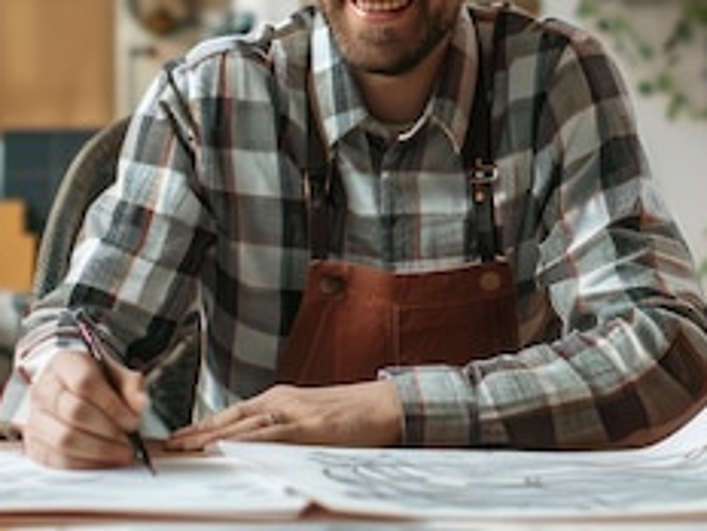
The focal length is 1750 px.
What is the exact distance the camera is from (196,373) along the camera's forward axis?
174cm

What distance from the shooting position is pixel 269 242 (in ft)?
5.32

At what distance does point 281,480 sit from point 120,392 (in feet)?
0.61

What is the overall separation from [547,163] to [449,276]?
0.52ft

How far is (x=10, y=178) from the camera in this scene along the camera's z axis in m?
3.97

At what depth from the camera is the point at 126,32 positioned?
3.99 m

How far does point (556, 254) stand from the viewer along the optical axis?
1.60m

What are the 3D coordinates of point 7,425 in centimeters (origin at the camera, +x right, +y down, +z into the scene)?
(-24, 11, 121)

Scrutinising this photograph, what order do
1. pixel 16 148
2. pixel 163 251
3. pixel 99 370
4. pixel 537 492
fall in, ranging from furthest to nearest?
pixel 16 148 > pixel 163 251 > pixel 99 370 > pixel 537 492

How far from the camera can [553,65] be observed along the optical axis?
1688 mm

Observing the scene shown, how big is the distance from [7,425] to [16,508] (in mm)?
424

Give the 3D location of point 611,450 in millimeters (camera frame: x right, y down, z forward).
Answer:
(156, 111, 1065)

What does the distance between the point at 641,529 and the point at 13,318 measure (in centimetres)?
305

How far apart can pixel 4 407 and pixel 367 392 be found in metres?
0.27

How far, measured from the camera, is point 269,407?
1122mm

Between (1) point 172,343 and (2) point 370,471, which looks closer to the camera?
(2) point 370,471

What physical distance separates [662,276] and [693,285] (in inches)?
1.2

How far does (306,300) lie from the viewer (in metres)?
1.58

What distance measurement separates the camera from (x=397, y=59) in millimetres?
1638

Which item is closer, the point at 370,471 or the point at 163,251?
the point at 370,471

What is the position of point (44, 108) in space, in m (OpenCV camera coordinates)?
(-0.71, -0.36, 3.99)

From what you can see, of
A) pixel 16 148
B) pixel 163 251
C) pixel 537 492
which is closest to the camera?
pixel 537 492
